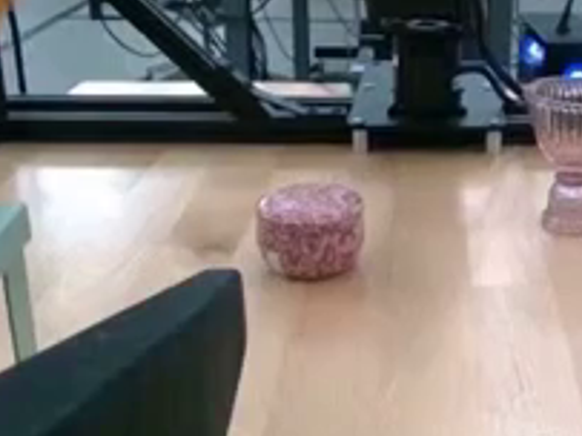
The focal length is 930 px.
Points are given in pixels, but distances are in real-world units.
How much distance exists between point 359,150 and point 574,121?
22.7 centimetres

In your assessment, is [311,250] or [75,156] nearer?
[311,250]

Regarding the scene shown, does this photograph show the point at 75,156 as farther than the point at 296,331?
Yes

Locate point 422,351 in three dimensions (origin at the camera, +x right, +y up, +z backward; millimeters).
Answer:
(67, -66, -466)

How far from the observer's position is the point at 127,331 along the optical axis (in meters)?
0.092

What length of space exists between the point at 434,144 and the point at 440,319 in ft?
0.914

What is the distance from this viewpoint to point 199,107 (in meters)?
0.815

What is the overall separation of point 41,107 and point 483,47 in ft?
1.236

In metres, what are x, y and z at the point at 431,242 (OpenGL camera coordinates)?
(0.089, -0.015, -0.582)

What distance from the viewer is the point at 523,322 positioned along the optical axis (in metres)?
0.484

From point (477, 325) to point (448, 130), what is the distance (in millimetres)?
282

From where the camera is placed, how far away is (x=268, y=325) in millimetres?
502

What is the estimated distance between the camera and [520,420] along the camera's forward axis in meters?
0.406

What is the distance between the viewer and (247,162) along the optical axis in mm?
736

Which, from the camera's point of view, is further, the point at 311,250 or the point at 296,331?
the point at 311,250

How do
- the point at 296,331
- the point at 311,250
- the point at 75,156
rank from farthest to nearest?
the point at 75,156, the point at 311,250, the point at 296,331

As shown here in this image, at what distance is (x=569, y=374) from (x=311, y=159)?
1.128 feet

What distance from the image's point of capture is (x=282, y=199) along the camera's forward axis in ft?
1.814

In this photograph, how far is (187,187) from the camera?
0.691m

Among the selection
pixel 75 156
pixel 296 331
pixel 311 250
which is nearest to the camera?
pixel 296 331

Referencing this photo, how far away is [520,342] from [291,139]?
1.159 ft

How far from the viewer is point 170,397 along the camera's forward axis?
92mm

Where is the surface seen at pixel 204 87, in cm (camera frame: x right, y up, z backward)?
(-6.5, 10.5, -77.1)
